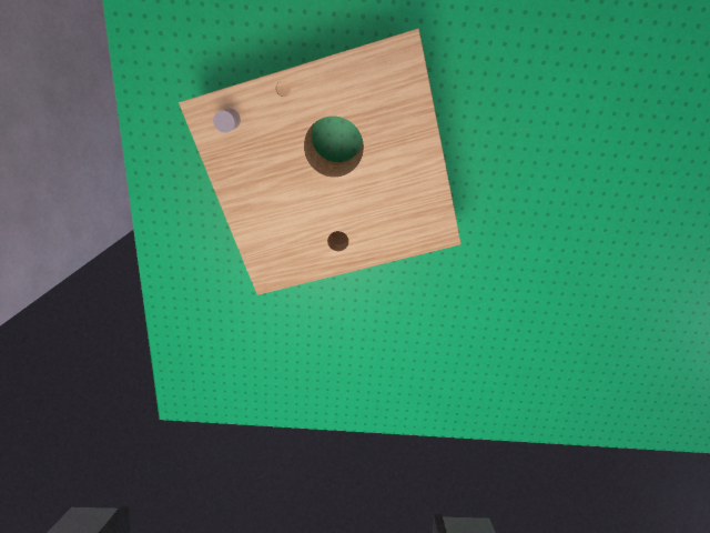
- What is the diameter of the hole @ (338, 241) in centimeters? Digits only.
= 1.8
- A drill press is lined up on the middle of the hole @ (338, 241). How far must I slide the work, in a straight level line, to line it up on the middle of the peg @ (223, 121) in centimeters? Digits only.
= 12.5
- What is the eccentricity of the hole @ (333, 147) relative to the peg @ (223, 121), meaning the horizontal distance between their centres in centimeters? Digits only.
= 7.9
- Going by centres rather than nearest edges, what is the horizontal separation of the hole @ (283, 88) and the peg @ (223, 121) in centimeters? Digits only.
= 4.6
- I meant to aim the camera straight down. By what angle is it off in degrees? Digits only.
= 24
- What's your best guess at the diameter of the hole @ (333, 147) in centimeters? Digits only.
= 4.6
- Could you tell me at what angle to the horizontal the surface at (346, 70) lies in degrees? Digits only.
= 0
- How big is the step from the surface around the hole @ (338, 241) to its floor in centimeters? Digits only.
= 3.2
